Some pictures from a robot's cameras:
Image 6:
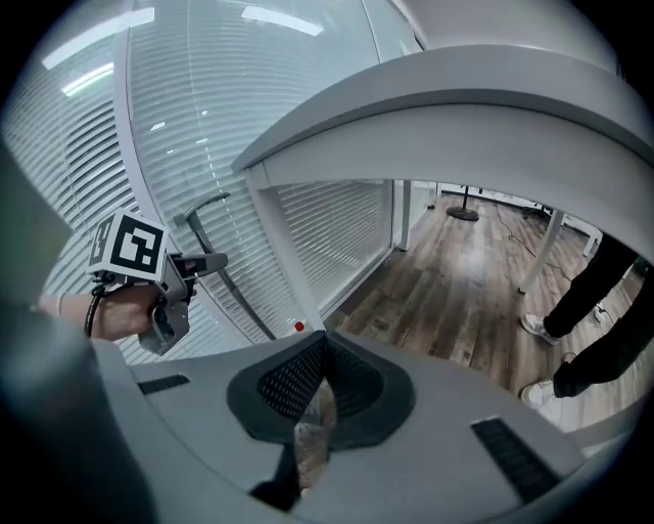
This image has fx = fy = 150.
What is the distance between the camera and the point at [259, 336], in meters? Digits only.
0.490
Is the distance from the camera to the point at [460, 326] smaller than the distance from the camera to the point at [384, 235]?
yep
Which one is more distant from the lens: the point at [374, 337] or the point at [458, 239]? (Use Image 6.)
point at [458, 239]
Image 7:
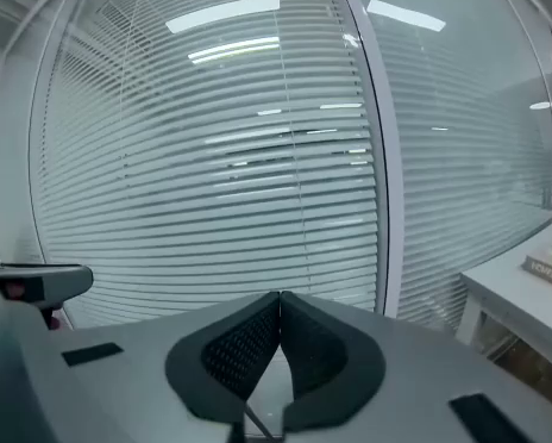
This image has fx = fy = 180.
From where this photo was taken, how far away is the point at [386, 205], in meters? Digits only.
0.284
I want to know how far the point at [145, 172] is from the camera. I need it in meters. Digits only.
0.317
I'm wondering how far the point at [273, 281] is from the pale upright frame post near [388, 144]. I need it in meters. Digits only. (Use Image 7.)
0.323
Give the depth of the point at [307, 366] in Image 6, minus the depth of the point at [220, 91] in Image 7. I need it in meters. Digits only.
-0.197
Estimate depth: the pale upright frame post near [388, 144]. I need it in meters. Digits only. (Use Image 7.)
0.256
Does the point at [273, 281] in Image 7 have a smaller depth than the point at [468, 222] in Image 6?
yep
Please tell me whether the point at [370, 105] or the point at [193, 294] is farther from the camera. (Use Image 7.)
point at [193, 294]
